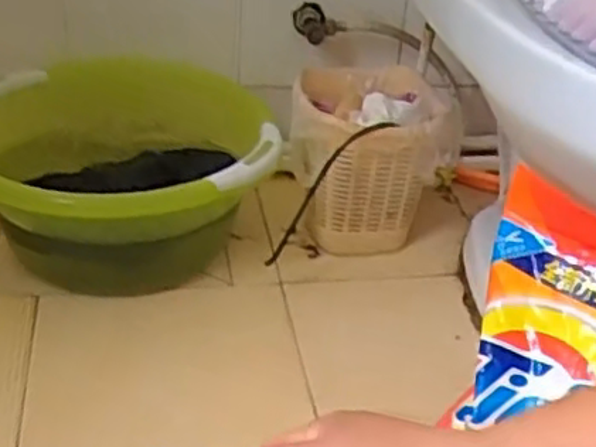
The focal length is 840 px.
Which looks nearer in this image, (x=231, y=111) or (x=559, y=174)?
(x=559, y=174)

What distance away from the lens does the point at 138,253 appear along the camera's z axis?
3.553 ft

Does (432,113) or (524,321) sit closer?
(524,321)

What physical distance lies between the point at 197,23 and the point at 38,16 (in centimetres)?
24.5

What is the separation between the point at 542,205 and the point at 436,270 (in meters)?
0.384

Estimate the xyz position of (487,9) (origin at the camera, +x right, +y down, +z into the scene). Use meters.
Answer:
(0.181, -0.205, 0.808)

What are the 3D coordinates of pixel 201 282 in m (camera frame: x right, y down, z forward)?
(-0.126, 0.077, 1.100)

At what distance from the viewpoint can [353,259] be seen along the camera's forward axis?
115.4 centimetres

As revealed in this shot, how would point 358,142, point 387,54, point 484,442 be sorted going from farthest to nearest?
point 387,54, point 358,142, point 484,442

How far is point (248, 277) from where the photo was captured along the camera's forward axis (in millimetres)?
1109

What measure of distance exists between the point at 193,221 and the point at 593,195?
0.474 meters

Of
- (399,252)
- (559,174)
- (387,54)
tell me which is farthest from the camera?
(387,54)

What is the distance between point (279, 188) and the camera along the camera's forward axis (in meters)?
1.349

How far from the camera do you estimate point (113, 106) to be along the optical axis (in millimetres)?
1213

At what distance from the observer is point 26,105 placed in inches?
46.17

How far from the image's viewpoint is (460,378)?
0.996 m

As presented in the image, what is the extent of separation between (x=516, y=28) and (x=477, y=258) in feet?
1.462

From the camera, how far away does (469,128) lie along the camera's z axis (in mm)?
1455

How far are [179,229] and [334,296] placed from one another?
0.217 meters

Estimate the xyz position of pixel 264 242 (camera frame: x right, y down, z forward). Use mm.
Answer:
(-49, 27, 1202)

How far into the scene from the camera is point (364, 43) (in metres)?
1.286

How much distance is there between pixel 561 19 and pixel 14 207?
0.601 metres

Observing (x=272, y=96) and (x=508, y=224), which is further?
(x=272, y=96)
